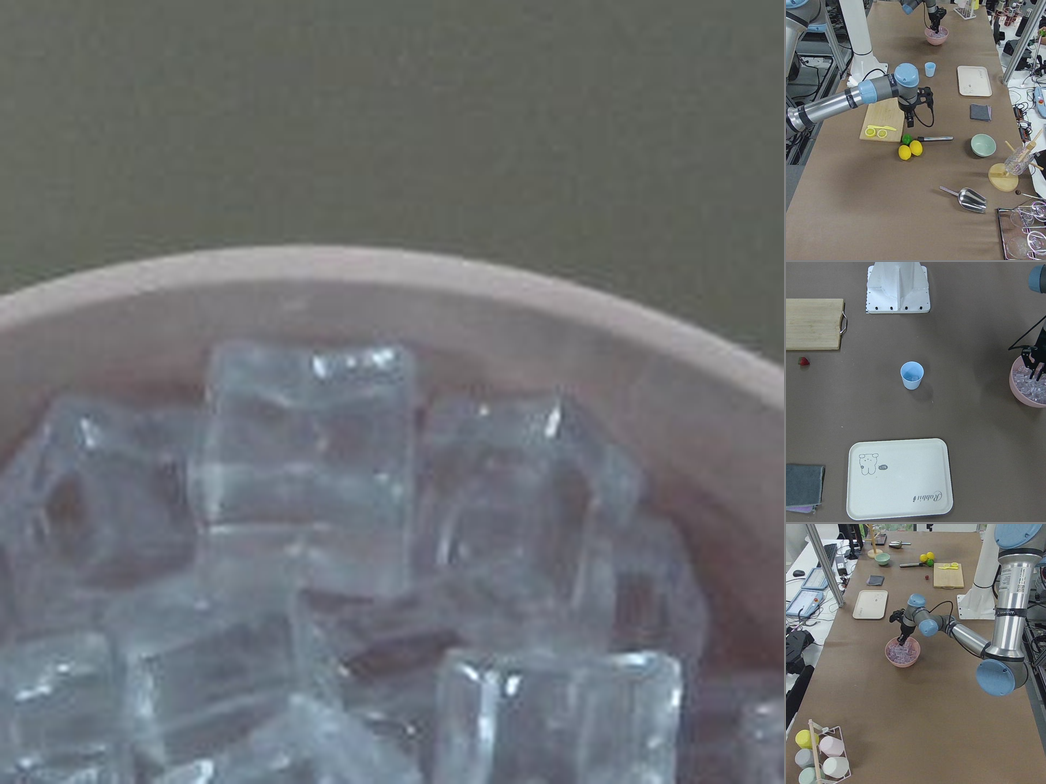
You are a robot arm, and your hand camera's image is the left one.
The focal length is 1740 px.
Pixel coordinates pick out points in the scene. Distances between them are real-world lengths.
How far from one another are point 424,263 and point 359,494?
0.033 meters

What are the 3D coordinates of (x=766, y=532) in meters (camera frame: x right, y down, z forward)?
(0.043, 0.016, 0.204)

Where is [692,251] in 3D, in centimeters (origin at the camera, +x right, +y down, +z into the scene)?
(4.6, -2.2, 26.7)

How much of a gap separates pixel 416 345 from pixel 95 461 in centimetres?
4.0

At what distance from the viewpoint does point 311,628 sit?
20.3cm

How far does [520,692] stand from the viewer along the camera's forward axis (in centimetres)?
20.2

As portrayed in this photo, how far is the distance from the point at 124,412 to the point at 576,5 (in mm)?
115

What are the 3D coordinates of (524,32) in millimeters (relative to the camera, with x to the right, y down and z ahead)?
(21, -58, 275)

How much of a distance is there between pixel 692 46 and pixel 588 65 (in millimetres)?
17

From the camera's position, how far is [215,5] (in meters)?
0.285

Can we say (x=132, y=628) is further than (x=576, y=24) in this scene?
No

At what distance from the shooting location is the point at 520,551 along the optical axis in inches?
7.95

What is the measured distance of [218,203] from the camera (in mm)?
281

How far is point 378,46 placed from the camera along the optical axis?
279mm

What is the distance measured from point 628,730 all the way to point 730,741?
0.016m

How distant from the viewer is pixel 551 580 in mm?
203

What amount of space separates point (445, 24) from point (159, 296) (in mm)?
114

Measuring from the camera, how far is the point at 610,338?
0.581 ft

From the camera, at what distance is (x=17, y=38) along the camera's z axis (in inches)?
11.43
